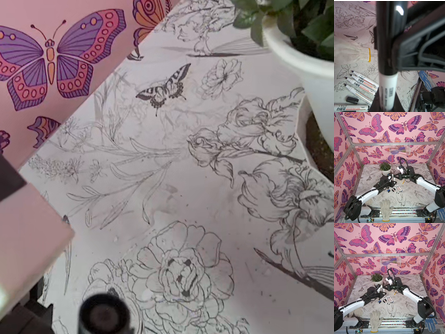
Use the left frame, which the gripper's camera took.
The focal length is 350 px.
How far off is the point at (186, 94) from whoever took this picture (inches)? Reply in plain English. The point at (186, 94) is at a depth of 19.5in.
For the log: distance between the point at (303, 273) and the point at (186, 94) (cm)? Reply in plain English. The point at (303, 273) and the point at (186, 94) are 26.2cm apart.
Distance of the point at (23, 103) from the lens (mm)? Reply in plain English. The point at (23, 103) has a depth from the camera of 626mm.
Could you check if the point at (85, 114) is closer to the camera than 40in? yes
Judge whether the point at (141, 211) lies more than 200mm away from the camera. yes
